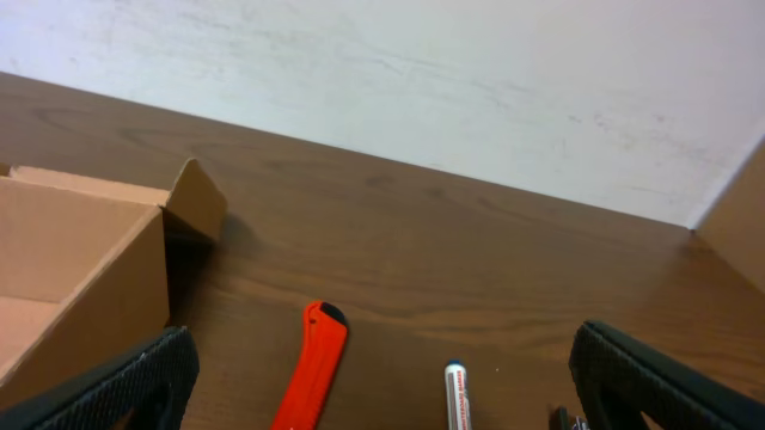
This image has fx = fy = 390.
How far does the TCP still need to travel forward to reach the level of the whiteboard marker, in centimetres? 11.7 cm
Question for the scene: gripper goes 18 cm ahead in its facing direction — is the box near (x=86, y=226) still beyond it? no
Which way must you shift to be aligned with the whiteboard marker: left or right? right
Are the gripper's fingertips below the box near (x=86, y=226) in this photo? yes
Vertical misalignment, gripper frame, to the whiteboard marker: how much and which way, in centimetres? 16.1 cm down
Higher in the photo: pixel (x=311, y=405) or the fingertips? the fingertips
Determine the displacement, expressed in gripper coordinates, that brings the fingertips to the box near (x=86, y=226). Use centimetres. 18.9 cm to the left, 3.9 cm down, 14.8 cm forward
